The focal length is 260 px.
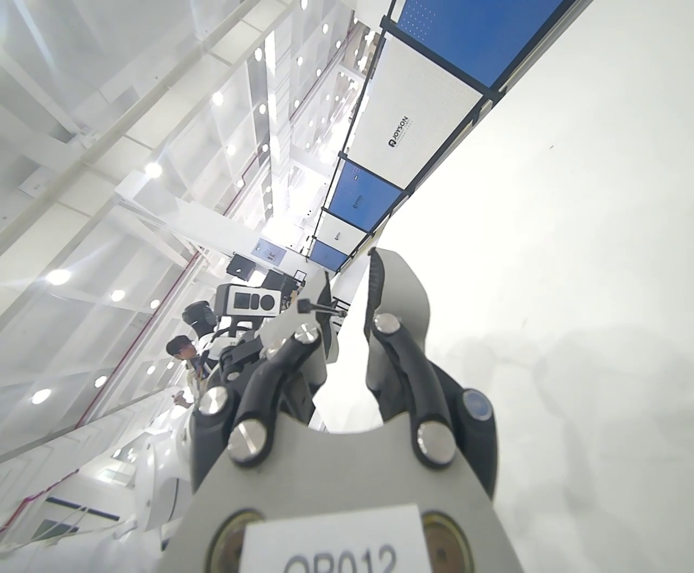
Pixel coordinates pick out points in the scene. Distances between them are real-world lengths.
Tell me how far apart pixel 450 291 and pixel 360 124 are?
2866 mm

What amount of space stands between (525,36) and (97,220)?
267.35 inches

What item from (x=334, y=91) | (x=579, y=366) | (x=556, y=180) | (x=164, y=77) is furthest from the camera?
(x=334, y=91)

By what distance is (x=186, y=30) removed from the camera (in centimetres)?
521.5

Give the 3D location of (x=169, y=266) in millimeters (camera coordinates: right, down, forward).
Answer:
(-5265, -170, 6986)

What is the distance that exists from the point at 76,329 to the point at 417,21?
319.25 inches

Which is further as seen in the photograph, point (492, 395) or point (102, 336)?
point (102, 336)

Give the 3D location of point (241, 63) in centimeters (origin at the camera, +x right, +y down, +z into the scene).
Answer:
(-262.1, -491.8, 574.3)

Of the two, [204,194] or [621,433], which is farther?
[204,194]

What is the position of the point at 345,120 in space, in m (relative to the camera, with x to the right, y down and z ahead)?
(-0.195, -4.884, 7.850)

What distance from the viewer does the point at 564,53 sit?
290 mm

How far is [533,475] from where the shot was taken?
12.6cm

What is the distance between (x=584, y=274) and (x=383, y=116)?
2830mm

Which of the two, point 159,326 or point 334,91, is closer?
point 159,326

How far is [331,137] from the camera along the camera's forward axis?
7.78 m

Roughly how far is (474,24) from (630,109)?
2.33 m

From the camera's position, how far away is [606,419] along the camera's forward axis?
11.1 centimetres

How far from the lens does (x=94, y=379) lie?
19.993 feet

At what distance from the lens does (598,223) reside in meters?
0.16

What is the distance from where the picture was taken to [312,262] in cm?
582.5

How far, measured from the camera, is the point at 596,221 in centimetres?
16.1

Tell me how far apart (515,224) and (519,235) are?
16 millimetres

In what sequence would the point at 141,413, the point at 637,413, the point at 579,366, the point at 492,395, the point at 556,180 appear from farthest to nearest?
the point at 141,413 → the point at 556,180 → the point at 492,395 → the point at 579,366 → the point at 637,413
